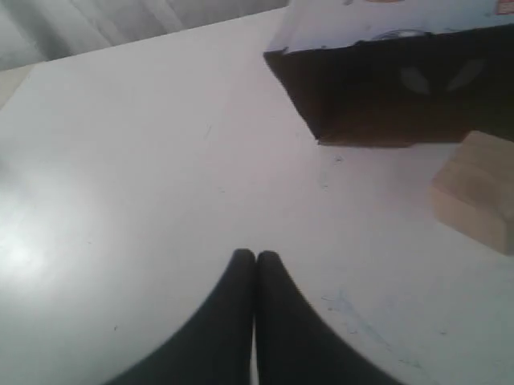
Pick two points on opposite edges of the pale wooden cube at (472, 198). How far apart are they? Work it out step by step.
Physical size ≈ 8.5 cm
Endpoints: (472, 131), (472, 237)
Size in the image = 237 - 131 = 106 px
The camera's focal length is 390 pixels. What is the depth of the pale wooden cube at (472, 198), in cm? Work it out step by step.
Distance from the camera = focal length × physical size / size in the image = 390 × 8.5 / 106 = 31.3 cm
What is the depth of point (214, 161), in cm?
53.5
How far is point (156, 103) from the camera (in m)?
0.692
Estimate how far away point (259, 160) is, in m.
0.496
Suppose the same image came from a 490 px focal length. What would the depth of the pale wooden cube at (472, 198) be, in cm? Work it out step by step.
Distance from the camera = focal length × physical size / size in the image = 490 × 8.5 / 106 = 39.3 cm
